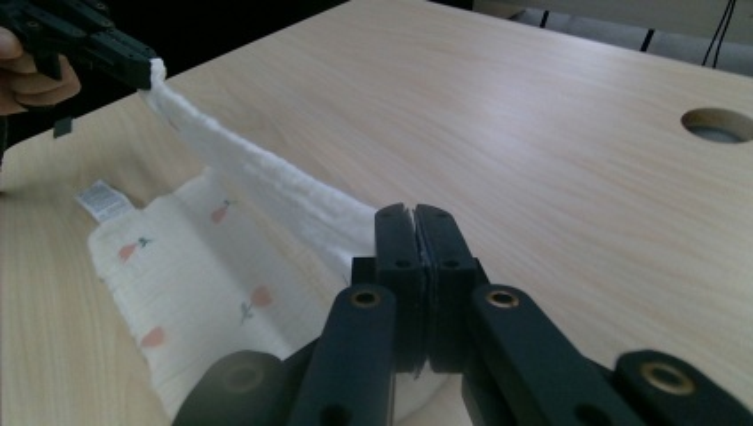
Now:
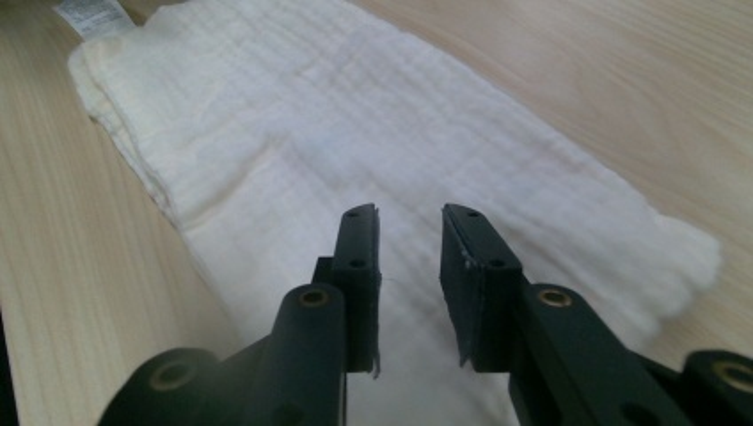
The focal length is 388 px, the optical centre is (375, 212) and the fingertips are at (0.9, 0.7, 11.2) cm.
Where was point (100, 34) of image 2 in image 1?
[111, 218]
